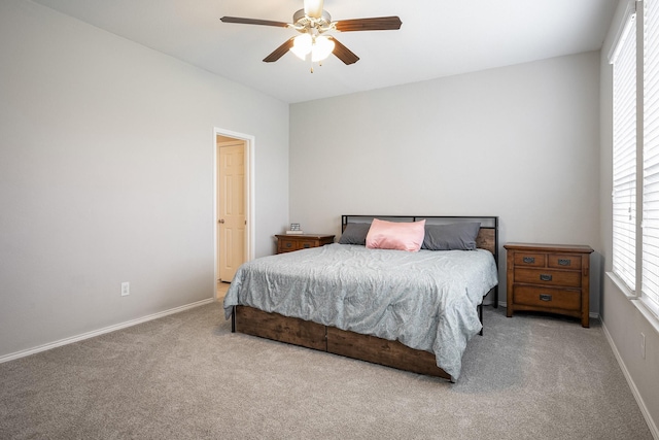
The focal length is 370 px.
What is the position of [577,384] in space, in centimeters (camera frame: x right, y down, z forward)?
(149, 99, 220)

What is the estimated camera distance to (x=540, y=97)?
151 inches

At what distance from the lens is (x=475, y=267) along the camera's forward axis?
297cm

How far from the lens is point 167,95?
145 inches

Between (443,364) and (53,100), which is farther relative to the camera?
(53,100)

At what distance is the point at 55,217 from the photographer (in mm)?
2855

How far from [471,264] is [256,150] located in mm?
3076

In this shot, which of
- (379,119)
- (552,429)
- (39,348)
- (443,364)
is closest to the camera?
(552,429)

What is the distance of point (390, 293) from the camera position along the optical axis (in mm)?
2418

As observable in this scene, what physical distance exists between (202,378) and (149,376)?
0.35m

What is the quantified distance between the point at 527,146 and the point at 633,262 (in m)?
1.93

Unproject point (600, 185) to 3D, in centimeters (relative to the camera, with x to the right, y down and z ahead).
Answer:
(261, -33, 352)

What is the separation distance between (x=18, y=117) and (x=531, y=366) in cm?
402

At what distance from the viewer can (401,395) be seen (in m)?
2.10

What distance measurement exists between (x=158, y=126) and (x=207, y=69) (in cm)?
94

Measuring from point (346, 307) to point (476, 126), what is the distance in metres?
2.78

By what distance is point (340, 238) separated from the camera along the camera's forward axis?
4840 mm

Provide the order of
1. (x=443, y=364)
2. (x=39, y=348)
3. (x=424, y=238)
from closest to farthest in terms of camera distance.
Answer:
(x=443, y=364), (x=39, y=348), (x=424, y=238)

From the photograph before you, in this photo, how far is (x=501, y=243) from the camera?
403cm

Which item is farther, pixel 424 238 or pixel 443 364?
pixel 424 238

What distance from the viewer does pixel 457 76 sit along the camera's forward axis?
13.8ft

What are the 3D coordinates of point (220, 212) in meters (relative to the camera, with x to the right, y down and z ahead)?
(-1.58, -0.10, 5.30)
